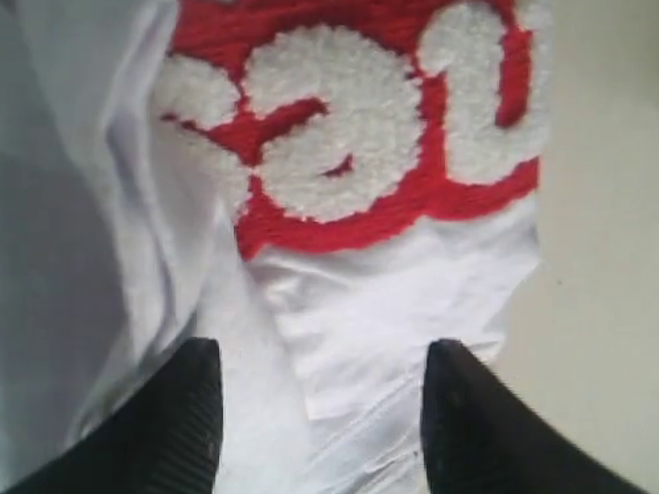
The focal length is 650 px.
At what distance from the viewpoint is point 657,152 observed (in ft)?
1.01

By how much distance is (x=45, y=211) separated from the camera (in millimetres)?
123

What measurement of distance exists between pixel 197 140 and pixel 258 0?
0.106 ft

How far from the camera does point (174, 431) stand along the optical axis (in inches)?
3.43

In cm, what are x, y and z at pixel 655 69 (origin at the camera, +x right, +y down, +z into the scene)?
(13.4, -7.3, 26.8)

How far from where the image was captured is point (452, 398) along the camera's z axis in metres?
0.10

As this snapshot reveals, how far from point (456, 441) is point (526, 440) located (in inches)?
0.65

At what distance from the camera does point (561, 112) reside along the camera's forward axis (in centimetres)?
24.4

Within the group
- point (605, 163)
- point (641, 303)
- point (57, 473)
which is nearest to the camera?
point (57, 473)

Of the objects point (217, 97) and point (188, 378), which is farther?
point (217, 97)

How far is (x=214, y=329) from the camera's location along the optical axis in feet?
0.52

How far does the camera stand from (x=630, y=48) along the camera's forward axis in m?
0.25

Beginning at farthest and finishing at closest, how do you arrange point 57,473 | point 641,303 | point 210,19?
point 641,303 → point 210,19 → point 57,473

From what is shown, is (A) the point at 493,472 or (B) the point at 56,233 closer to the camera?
(A) the point at 493,472

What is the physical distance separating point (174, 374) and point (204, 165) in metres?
0.06

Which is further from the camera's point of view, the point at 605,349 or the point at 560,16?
the point at 605,349

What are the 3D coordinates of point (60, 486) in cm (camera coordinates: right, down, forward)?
(-2.9, 2.6, 7.2)

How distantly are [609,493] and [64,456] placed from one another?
0.06 meters

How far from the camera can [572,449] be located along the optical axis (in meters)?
0.09

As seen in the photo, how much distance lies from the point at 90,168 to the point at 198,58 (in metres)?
0.03

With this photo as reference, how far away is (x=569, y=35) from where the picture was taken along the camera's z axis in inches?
8.75

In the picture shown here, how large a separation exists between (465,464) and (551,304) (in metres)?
0.25

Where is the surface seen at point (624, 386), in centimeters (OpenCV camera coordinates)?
(20.2, 9.5, 45.9)
